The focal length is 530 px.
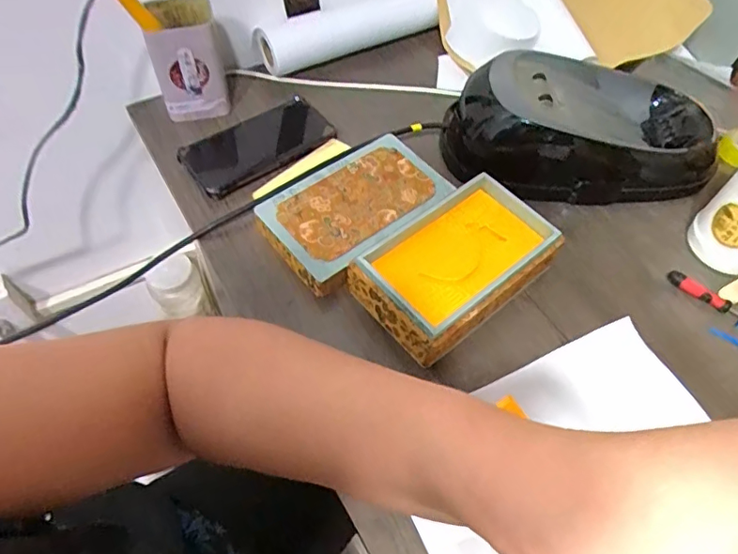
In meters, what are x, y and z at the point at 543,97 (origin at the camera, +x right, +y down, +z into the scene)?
(0.180, -0.186, 0.551)

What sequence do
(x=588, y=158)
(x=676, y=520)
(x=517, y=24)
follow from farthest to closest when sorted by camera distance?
(x=517, y=24) > (x=588, y=158) > (x=676, y=520)

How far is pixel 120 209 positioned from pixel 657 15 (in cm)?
75.0

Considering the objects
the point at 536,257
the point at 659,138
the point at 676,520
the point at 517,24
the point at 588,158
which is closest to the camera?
the point at 676,520

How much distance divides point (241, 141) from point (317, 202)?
18.5 cm

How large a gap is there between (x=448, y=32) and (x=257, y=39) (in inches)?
9.69

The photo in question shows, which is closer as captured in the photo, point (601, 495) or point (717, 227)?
point (601, 495)

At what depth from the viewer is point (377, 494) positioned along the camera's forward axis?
206mm

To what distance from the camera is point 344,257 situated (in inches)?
19.24

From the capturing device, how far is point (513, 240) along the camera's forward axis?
50.6 centimetres

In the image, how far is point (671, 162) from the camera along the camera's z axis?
1.887 feet

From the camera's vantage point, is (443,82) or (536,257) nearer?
(536,257)

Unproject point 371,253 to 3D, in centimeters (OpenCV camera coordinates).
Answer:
(0.2, -2.1, 48.1)

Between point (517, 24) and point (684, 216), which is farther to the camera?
point (517, 24)

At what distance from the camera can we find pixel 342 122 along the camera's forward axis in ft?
2.051

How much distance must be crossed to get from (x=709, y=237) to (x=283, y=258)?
1.401ft

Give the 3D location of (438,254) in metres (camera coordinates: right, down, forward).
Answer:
(0.065, -0.021, 0.496)

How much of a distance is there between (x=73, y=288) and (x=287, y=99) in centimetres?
44.8

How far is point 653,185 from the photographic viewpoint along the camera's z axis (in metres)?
0.582

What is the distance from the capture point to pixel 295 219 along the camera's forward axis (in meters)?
0.508

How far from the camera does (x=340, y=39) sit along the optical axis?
30.19 inches

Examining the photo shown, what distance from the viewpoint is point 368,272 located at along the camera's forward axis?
0.470 m

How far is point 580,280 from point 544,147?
0.478 ft
